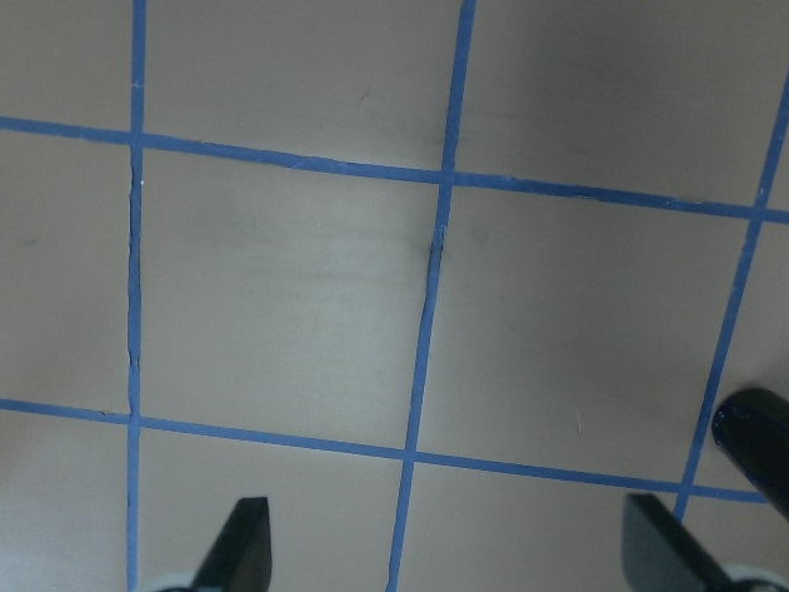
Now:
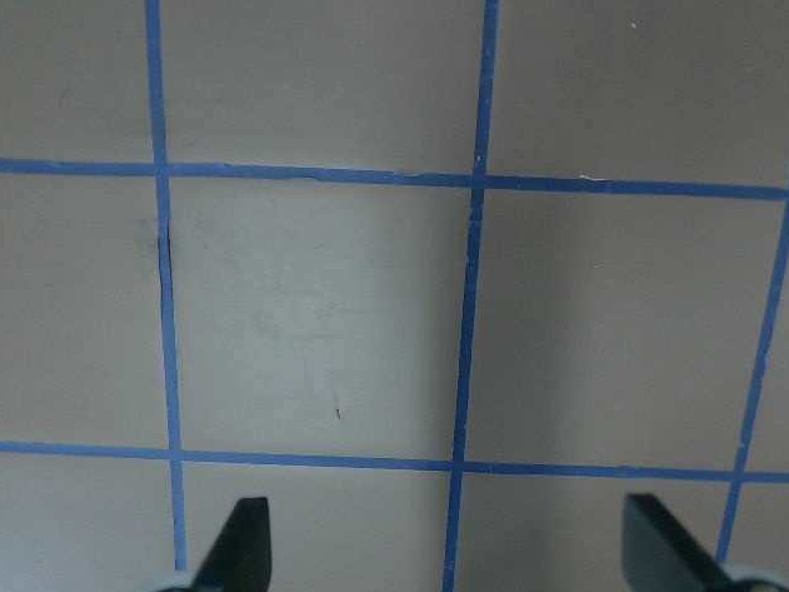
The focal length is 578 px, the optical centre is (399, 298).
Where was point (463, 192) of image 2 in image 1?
[741, 222]
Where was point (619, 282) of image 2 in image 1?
out of view
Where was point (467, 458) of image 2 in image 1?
[696, 482]
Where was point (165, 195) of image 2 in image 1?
[445, 203]
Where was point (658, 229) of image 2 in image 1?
out of view
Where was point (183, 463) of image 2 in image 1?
[415, 465]
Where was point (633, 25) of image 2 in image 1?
out of view
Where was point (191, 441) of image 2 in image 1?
[427, 443]
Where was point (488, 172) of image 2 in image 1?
[768, 205]
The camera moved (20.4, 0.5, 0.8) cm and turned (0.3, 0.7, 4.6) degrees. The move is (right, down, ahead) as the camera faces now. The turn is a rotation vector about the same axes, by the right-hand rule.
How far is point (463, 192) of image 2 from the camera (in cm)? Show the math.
In image 1: (741, 222)
Lens distortion: small
With the camera's turn undone = (741, 222) rotated by (-0.3, -0.7, -4.6) degrees = (724, 199)
Shift in x = 724 - 463 = 261 px
Pixels from centre = 724 - 399 = 325 px
Depth = (focal length * move right - pixels from centre * move ahead) / shift = (578 * 20.4 - 325 * 0.8) / 261 = (11791.2 - 260) / 261 = 11531.2 / 261 = 44.2 cm
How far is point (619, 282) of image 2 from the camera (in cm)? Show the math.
In image 1: out of view, so can't triangulate
Depth by eye ~ 45.6 cm
